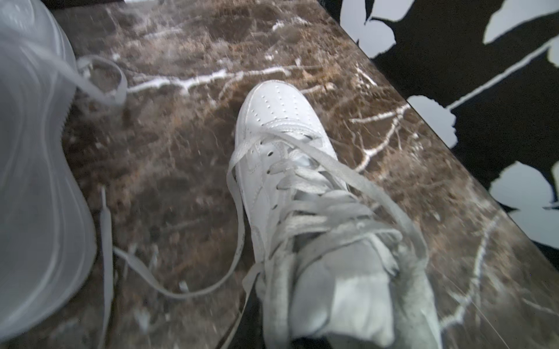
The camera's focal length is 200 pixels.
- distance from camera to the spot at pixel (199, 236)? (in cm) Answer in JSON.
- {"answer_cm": 17}
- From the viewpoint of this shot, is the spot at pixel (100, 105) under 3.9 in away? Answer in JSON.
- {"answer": false}
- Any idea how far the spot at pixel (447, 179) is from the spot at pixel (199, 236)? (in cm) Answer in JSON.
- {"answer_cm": 31}
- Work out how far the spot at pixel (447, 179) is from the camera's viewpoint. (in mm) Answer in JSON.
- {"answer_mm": 258}
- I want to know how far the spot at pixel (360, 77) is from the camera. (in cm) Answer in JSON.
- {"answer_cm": 30}
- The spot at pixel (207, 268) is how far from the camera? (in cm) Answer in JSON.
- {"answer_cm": 16}
